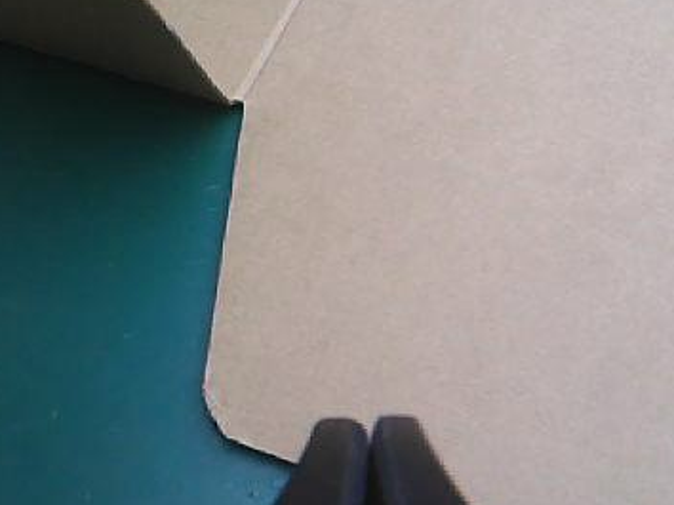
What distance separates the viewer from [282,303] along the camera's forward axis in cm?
25.4

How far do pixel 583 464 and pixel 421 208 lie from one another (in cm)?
8.3

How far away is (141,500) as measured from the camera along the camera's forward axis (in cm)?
22.9

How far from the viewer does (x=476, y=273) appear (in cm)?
26.0

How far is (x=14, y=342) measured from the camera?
248 millimetres

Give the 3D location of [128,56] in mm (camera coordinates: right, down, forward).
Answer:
(-60, -56, 270)

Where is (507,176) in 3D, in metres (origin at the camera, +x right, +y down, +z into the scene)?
(0.050, -0.022, 0.275)

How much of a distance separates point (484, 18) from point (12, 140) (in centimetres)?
15.2

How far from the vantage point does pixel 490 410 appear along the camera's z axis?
24.1 centimetres

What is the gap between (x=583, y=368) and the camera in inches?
9.72

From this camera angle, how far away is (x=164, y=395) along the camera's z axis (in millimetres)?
242

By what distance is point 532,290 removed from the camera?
257 millimetres

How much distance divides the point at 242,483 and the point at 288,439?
0.015 metres

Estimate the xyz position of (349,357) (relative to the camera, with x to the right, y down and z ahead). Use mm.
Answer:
(3, 28, 247)

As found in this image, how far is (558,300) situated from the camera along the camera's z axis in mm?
256

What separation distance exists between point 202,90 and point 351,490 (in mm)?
201

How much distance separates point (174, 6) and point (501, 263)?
135 millimetres

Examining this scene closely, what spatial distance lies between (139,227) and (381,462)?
0.574 feet
